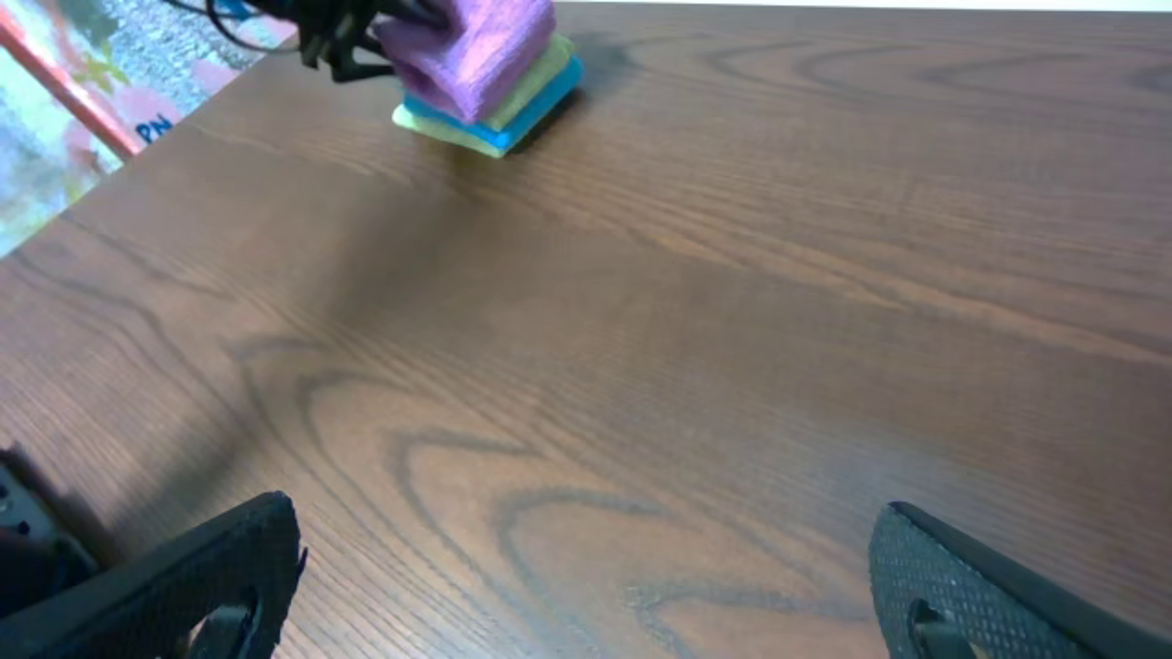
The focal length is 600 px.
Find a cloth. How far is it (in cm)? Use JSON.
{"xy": [462, 64], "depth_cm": 50.3}
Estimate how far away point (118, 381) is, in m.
0.53
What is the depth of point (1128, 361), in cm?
31.3
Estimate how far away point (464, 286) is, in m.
0.48
